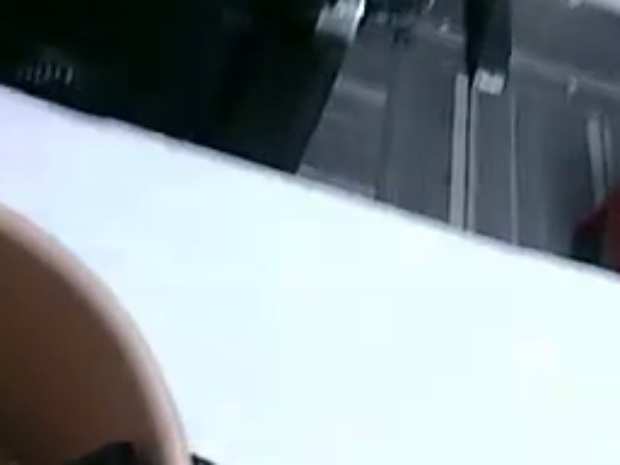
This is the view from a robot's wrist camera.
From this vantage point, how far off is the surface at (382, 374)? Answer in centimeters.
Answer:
43.1 cm
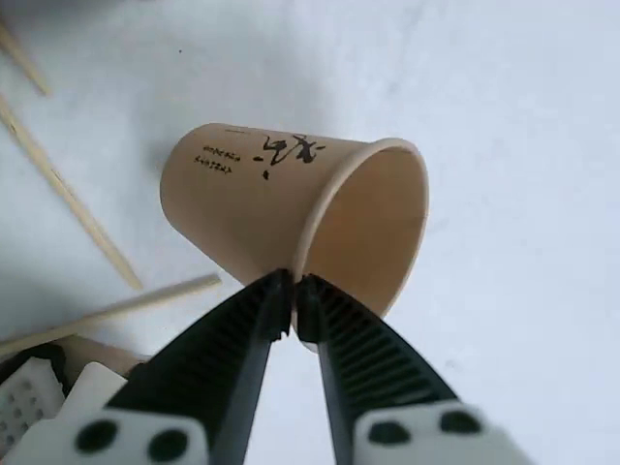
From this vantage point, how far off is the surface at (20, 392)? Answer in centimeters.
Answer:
21.1 cm
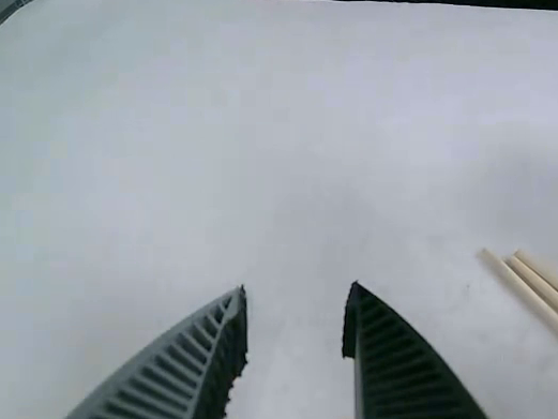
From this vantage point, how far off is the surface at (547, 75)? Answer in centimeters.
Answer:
34.8 cm
